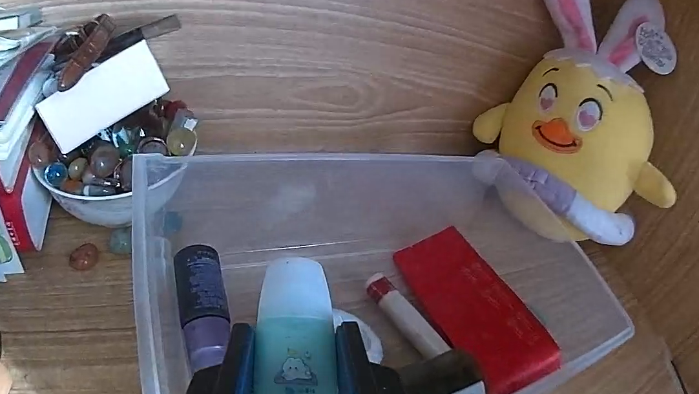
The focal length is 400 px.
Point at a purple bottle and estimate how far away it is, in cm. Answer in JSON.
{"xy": [198, 268], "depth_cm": 20.2}
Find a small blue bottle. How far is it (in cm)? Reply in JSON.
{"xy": [295, 349], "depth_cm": 11.3}
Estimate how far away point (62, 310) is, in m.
0.198
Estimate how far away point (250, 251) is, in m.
0.252
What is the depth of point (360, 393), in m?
0.086
